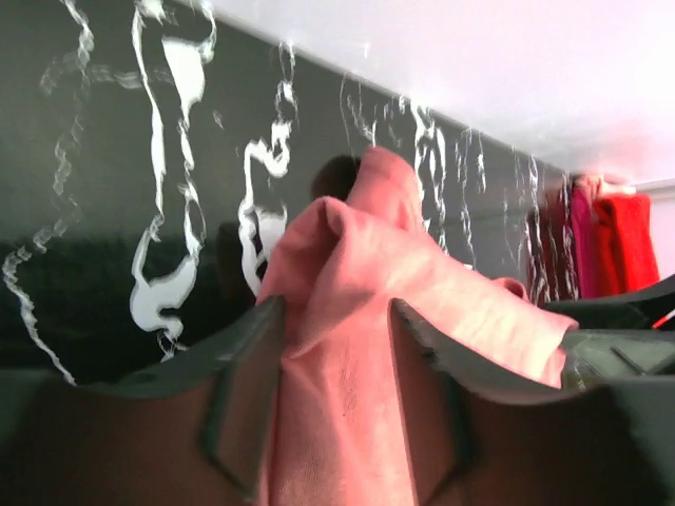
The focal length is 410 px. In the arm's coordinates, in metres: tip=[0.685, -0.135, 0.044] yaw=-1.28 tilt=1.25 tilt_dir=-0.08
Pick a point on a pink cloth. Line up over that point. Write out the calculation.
Pink cloth: pixel (352, 255)
Going straight down, the gripper lands at: (333, 310)
Error right in the image ≈ -0.010 m (as if seen from straight overhead; perspective puts the point's pixel right of the landing spot)
Error up in the image ≈ 0.016 m
Image right, in the arm's axes = (cos(yaw), sin(yaw)) = (cos(-1.28), sin(-1.28)) = (0.287, -0.958)
Image up, in the arm's axes = (-sin(yaw), cos(yaw)) = (0.958, 0.287)
Move = error right · image right + error up · image up = -0.010 · (0.287, -0.958) + 0.016 · (0.958, 0.287) = (0.012, 0.014) m
New position = tip + move = (0.685, -0.135) + (0.012, 0.014) = (0.697, -0.121) m
Length of the move = √(0.012² + 0.014²) = 0.018 m
Already lined up (within 0.02 m)? 0.018 < 0.02, so yes
